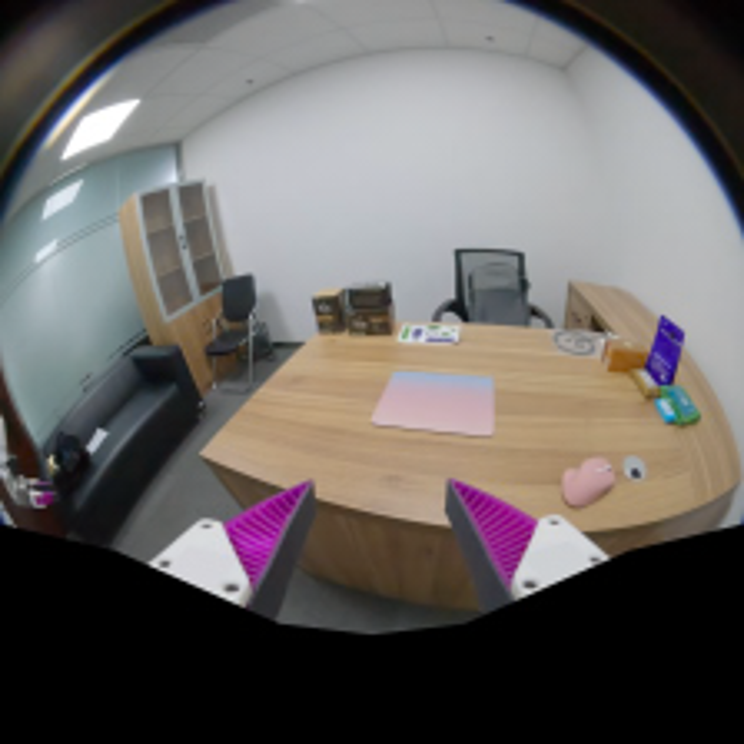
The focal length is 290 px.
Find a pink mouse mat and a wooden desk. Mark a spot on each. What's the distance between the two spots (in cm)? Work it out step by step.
Pink mouse mat: at (436, 403), depth ≈ 64.1 cm
Wooden desk: at (333, 433), depth ≈ 60.4 cm
Offset across the image ≈ 23.4 cm
Depth offset = 64.1 − 60.4 = 3.7 cm
Total distance = √(offset across the image² + depth offset²) = √(23.4² + 3.7²) = 23.7 cm
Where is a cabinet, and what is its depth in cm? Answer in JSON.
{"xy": [184, 240], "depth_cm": 184.7}
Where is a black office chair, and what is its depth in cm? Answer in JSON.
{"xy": [496, 290], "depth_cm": 139.0}
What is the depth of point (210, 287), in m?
2.279
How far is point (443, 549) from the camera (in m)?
0.444
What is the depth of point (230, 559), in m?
0.070
